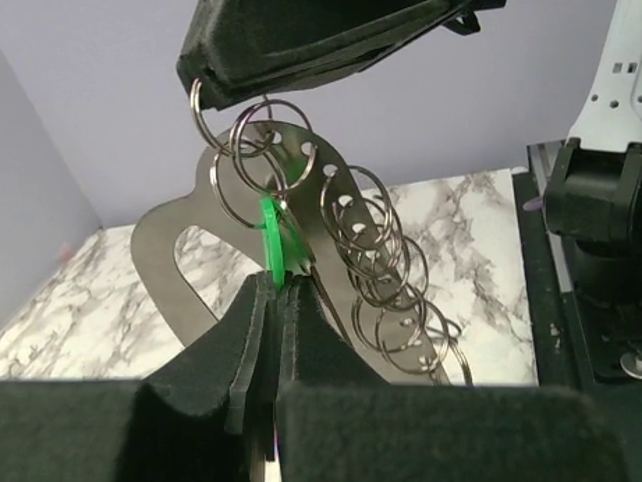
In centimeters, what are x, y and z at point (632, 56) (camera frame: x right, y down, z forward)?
(23.4, -13.8, 40.6)

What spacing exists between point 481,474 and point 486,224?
2.116 ft

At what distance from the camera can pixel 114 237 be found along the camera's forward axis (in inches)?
36.53

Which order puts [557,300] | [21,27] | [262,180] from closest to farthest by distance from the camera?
1. [262,180]
2. [557,300]
3. [21,27]

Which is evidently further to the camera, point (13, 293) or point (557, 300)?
point (13, 293)

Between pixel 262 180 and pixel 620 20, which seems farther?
pixel 620 20

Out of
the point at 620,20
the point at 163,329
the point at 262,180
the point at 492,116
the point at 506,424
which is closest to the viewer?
the point at 506,424

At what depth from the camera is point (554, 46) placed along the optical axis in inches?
26.17

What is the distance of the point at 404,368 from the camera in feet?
0.565

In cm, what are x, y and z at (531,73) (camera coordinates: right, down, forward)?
(26.7, -21.3, 69.0)

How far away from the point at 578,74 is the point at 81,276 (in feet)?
2.507

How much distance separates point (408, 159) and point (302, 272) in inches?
26.41

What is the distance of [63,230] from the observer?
0.918m

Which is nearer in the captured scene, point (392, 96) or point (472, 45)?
point (472, 45)

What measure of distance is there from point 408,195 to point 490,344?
0.300 meters

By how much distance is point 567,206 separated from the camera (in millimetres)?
429

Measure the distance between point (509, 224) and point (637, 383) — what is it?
0.248 meters

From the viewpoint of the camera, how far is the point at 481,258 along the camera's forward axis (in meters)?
0.602

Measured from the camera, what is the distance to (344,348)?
94 millimetres

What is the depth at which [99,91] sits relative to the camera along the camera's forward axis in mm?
838

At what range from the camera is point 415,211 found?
719 millimetres

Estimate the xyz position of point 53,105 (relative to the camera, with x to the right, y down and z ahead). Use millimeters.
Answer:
(-439, -223, 871)

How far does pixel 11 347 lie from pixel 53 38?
457 millimetres
